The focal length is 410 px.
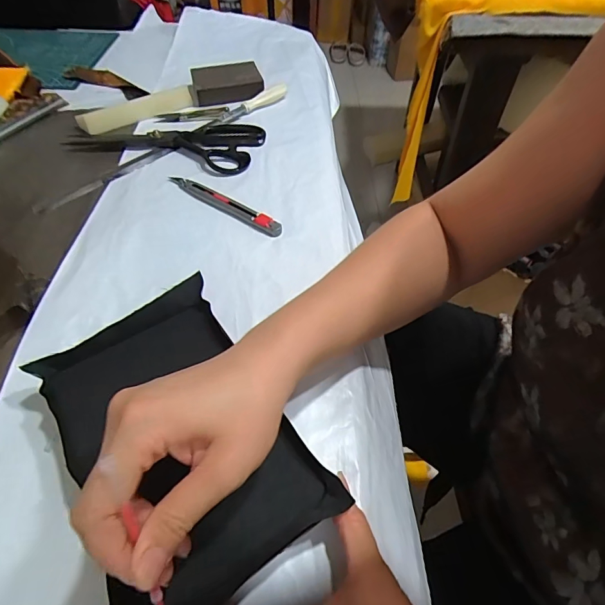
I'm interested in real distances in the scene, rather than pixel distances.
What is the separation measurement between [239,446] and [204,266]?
23.0 cm

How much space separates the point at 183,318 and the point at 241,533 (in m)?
0.167

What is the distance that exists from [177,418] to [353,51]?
2.647 metres

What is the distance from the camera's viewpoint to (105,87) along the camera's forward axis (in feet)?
2.064

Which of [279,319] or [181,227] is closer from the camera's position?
[279,319]

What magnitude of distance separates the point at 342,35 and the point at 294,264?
7.992 feet

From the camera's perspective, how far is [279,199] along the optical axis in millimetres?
464

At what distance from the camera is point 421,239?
32.5 centimetres

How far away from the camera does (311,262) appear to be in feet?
1.337

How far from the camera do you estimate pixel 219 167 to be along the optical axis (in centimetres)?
49.7

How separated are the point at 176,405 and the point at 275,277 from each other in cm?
20.9

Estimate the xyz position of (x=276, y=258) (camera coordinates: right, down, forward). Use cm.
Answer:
(-2.6, -4.4, 40.5)

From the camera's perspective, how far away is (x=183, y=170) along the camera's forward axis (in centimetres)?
48.9

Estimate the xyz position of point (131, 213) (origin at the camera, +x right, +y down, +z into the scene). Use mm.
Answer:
(-183, -96, 439)

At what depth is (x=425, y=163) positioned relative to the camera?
4.876 feet

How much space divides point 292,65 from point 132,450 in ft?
2.135

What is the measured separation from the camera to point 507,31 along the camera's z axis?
782mm

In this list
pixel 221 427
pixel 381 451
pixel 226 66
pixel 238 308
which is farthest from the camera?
pixel 226 66

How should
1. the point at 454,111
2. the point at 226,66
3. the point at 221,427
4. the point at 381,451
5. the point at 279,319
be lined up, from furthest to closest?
the point at 454,111
the point at 226,66
the point at 381,451
the point at 279,319
the point at 221,427

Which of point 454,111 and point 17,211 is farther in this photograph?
point 454,111

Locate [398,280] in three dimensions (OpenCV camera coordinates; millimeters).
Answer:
(72, -16, 307)

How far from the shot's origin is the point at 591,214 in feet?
0.767

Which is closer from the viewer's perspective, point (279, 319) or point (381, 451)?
point (279, 319)
